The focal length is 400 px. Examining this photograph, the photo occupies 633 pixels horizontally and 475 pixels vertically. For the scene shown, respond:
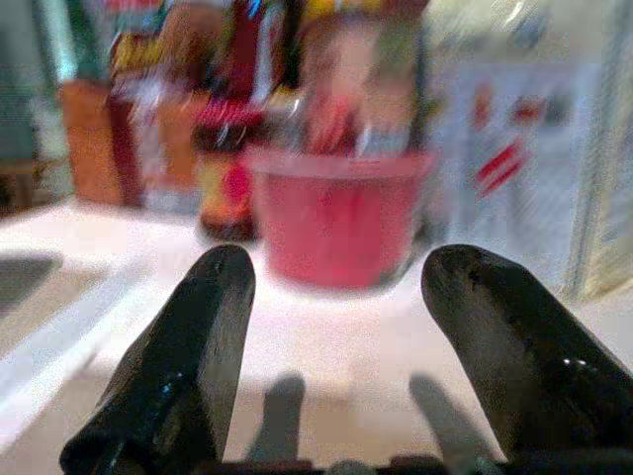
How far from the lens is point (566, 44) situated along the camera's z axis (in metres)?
0.199

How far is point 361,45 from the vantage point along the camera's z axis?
0.651ft

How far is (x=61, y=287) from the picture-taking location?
0.242 meters

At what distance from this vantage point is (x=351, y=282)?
0.245 meters

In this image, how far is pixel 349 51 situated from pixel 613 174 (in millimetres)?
157

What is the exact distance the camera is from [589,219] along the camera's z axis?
22.4cm

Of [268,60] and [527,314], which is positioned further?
[268,60]

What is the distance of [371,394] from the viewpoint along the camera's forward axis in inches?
6.51

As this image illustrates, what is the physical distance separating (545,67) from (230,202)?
0.216m

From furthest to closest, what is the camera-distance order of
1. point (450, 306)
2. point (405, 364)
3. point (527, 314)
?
point (405, 364) → point (450, 306) → point (527, 314)

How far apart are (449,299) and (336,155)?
0.143 metres

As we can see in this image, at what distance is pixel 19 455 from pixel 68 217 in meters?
0.283

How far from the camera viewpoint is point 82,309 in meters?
0.219

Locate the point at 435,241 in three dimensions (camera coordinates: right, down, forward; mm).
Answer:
(96, 9, 323)

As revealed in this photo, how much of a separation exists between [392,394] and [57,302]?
18.8cm

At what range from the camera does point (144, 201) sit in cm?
37.9

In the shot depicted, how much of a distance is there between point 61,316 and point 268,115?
0.636 ft

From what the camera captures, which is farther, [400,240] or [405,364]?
[400,240]

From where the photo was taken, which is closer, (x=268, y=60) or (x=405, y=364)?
(x=405, y=364)

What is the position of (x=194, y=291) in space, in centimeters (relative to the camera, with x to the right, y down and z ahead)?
(-2.2, 1.1, 7.3)

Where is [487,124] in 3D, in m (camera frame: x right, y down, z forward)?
(0.107, -0.067, 0.251)

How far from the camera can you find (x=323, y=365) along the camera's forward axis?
182 millimetres

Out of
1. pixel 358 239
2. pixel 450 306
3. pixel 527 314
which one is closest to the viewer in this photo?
pixel 527 314
